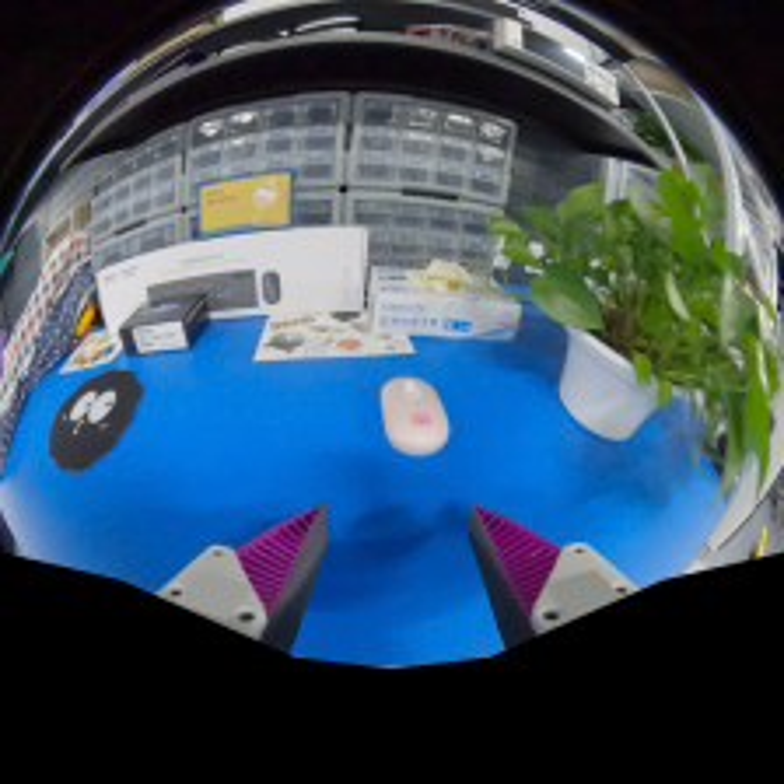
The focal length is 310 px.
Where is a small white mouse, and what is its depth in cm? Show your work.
Pixel: (414, 418)
Edges: (383, 416), (442, 416)
Size in pixels = 442 - 383 = 59 px
True size ~ 5.3 cm
Depth = focal length * true size / size in pixels = 310 * 5.3 / 59 = 27.8 cm
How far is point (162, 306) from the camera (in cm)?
37.4
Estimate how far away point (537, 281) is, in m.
0.248
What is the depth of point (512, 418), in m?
0.319
